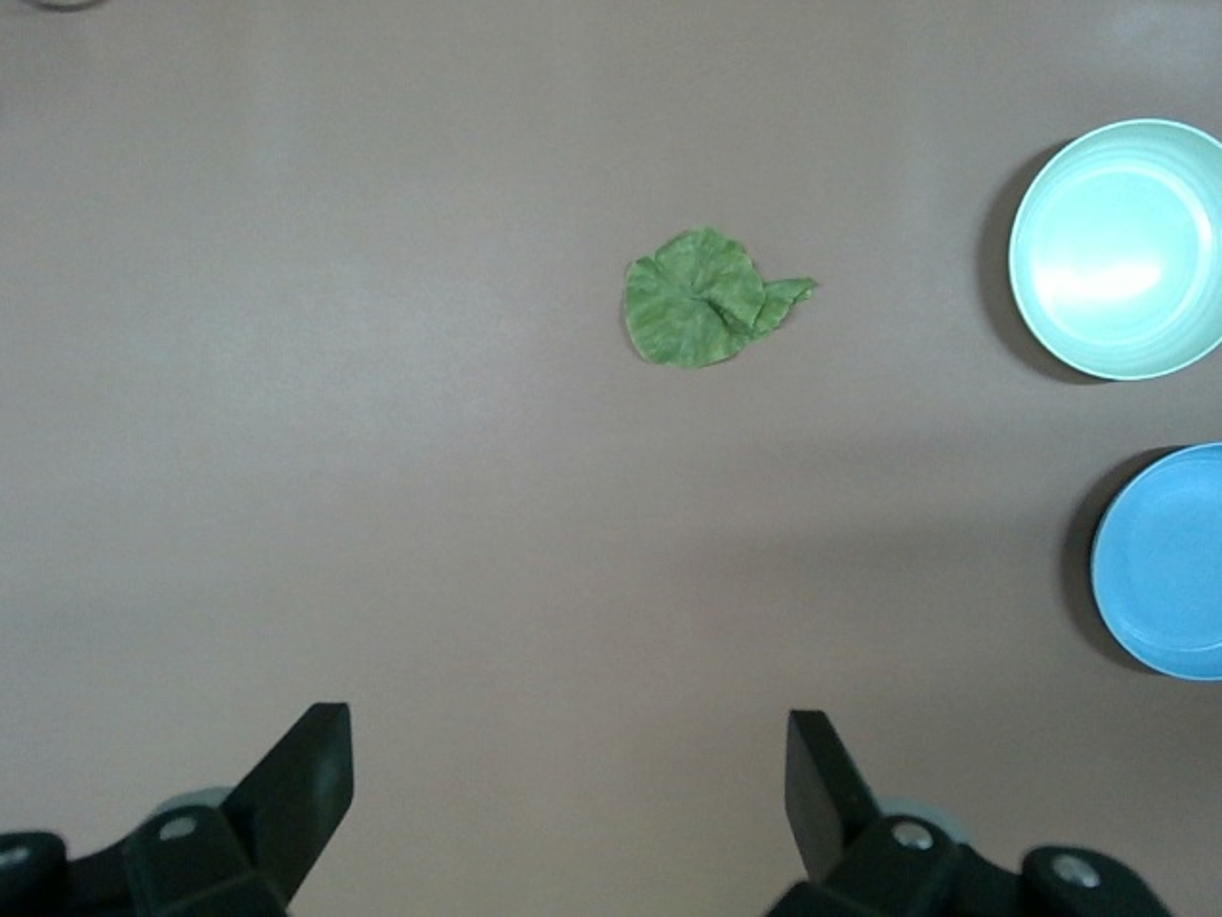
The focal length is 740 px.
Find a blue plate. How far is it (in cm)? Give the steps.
Position in the image: (1156, 564)
Opposite edges: (1157, 463), (1157, 667)
Size in pixels = 667 - 463 = 204 px
True size: about 16.9 cm
Depth = focal length * true size / size in pixels = 740 * 16.9 / 204 = 61.3 cm
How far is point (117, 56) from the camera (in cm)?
58.6
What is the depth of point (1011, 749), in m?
0.636
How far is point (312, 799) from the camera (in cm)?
13.1
